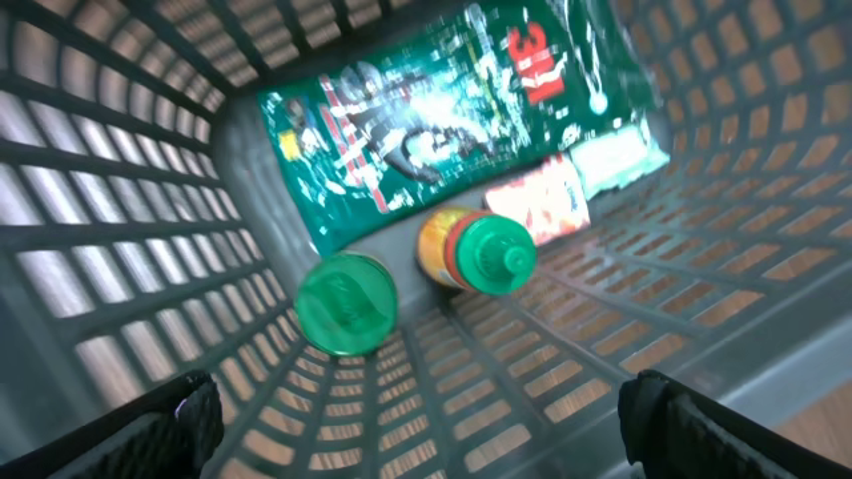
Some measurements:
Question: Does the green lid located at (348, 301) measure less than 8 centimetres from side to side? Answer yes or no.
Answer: yes

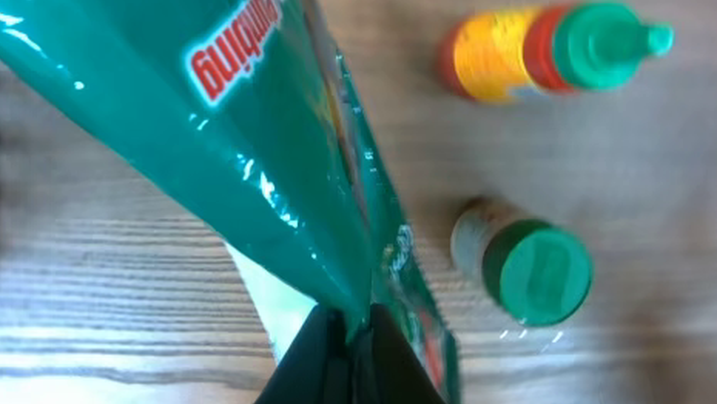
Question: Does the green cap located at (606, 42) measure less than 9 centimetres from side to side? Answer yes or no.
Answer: yes

